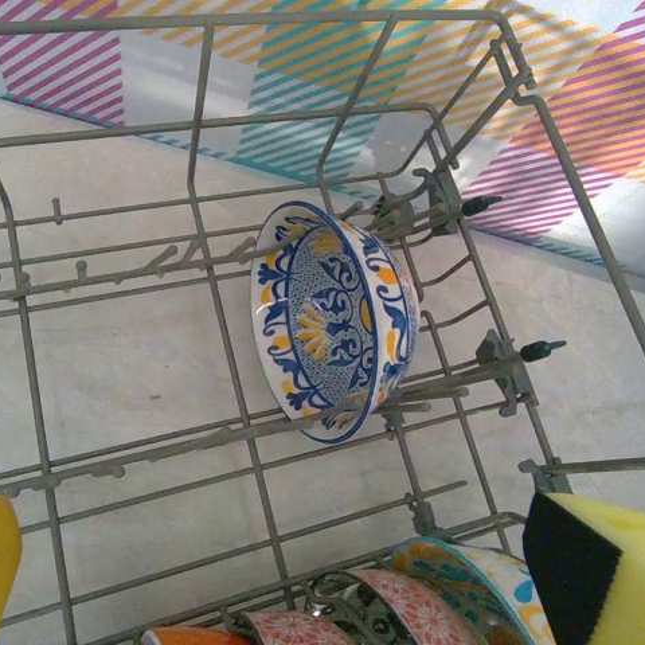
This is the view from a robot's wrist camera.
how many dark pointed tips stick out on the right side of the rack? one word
Two
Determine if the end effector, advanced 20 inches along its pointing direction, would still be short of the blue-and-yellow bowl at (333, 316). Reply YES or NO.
NO
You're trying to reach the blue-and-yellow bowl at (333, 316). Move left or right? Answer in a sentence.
I'd say right.
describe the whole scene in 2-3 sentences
A grey wire dish rack sits on a pale surface, with a patterned bowl propped on its side near the middle and more colourful dishware along the bottom edge. Multicoloured striped fabric or paper shows behind the rack, and yellow gripper parts poke in at the lower left and right.
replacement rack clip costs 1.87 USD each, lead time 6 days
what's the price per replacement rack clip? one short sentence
Each replacement rack clip costs 1.87 USD.
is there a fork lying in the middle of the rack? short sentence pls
No, there's no fork in the middle of the rack.
